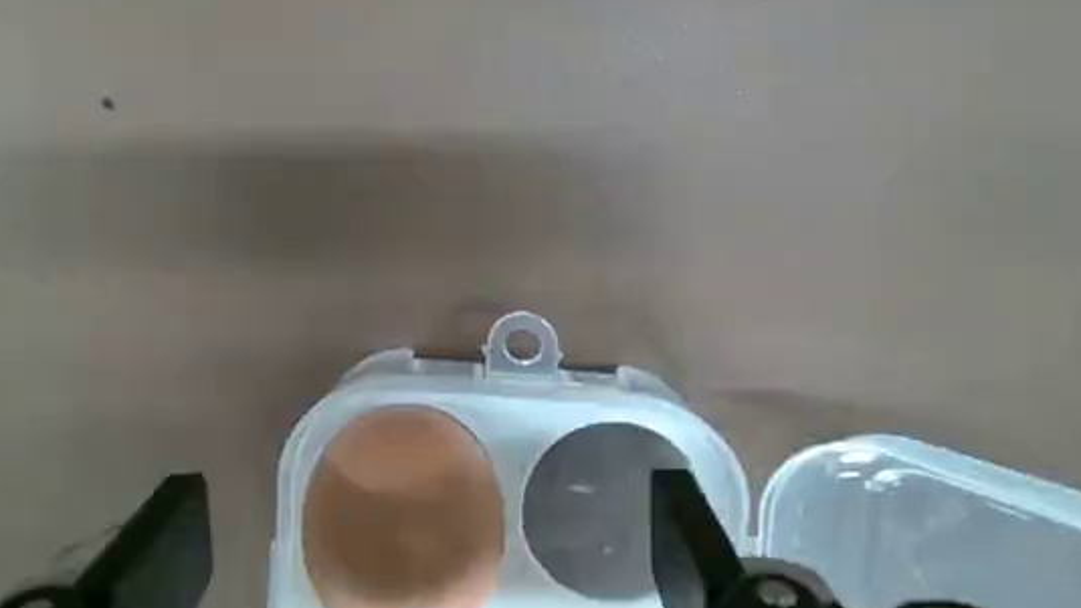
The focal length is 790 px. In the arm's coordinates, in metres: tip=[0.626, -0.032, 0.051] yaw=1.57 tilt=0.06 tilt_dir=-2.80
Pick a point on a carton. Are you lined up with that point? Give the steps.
Carton: pixel (508, 528)
Where the gripper would land: (438, 469)
Error right in the picture ≈ 0.014 m
Error up in the picture ≈ -0.019 m
Picture right, in the arm's axes = (cos(yaw), sin(yaw)) = (cos(1.57), sin(1.57)) = (0.001, 1.000)
Picture up, in the arm's axes = (-sin(yaw), cos(yaw)) = (-1.000, 0.001)
Move = error right * picture right + error up * picture up = 0.014 * (0.001, 1.000) + (-0.019) * (-1.000, 0.001) = (0.019, 0.014) m
New position = tip + move = (0.626, -0.032) + (0.019, 0.014) = (0.645, -0.018) m
Length of the move = sqrt(0.019^2 + 0.014^2) = 0.024 m
Lined up (within 0.02 m)? 0.024 >= 0.02, so no
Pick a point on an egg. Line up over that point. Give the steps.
Egg: pixel (399, 528)
Where the gripper would land: (438, 469)
Error right in the picture ≈ -0.007 m
Error up in the picture ≈ -0.010 m
Picture right, in the arm's axes = (cos(yaw), sin(yaw)) = (cos(1.57), sin(1.57)) = (0.001, 1.000)
Picture up, in the arm's axes = (-sin(yaw), cos(yaw)) = (-1.000, 0.001)
Move = error right * picture right + error up * picture up = -0.007 * (0.001, 1.000) + (-0.010) * (-1.000, 0.001) = (0.010, -0.007) m
New position = tip + move = (0.626, -0.032) + (0.010, -0.007) = (0.636, -0.039) m
Length of the move = sqrt(0.010^2 + (-0.007)^2) = 0.012 m
Lined up to begin with (within 0.02 m)? 0.012 < 0.02, so yes
